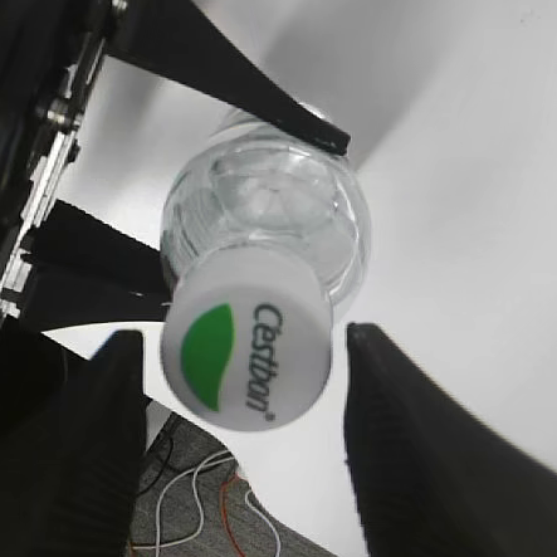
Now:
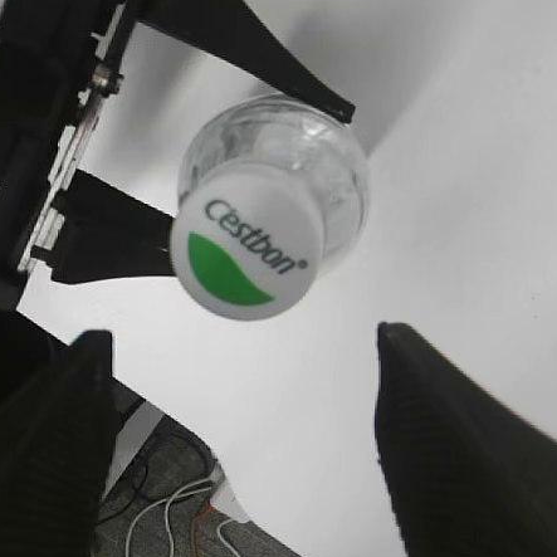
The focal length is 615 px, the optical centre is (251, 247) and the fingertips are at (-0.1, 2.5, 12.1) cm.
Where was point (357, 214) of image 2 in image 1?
[359, 253]
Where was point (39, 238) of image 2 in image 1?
[8, 280]
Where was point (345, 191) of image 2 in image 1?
[344, 228]
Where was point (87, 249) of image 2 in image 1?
[53, 295]
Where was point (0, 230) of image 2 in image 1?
out of view
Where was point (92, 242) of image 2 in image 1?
[58, 288]
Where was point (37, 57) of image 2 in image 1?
out of view
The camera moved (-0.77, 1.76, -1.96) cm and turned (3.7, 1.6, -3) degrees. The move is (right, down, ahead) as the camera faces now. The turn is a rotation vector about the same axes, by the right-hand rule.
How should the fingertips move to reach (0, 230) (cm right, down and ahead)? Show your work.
Same point in image 1: out of view, so can't triangulate
Estimated depth ~ 18.2 cm
Right of the camera = (x - centre x) * depth / focal length = (0 - 251) * 18.2 / 615 = -7.4 cm
Down from the camera = (y - centre y) * depth / focal length = (230 - 247) * 18.2 / 615 = -0.5 cm
Offset = (right, down, depth) - fingertips = (-7.4, -0.5, 18.2) - (-0.1, 2.5, 12.1) = (-7.3, -3.0, 6.1) cm
If I closed now, would that point be between the fingertips? no
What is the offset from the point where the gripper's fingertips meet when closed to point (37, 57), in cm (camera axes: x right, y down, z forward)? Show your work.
Same point in image 1: out of view, so can't triangulate
Estimated depth ~ 15.3 cm
Right of the camera = (x - centre x) * depth / focal length = (37 - 251) * 15.3 / 615 = -5.3 cm
Down from the camera = (y - centre y) * depth / focal length = (57 - 247) * 15.3 / 615 = -4.7 cm
Offset = (right, down, depth) - fingertips = (-5.3, -4.7, 15.3) - (-0.1, 2.5, 12.1) = (-5.2, -7.2, 3.2) cm
If I closed now, would that point be between the fingertips? no
